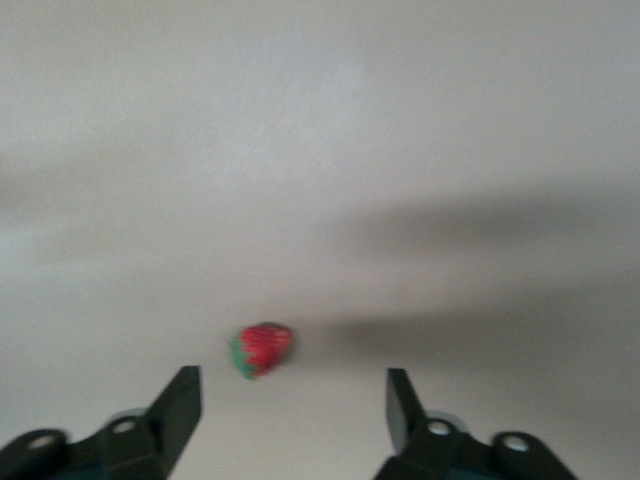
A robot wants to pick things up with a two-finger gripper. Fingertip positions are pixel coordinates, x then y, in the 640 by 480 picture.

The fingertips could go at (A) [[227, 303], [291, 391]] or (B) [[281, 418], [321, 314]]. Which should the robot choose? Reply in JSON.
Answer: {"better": "A", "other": "misses"}

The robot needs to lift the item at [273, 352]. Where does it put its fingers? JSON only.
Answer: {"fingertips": [[241, 400], [278, 296]]}

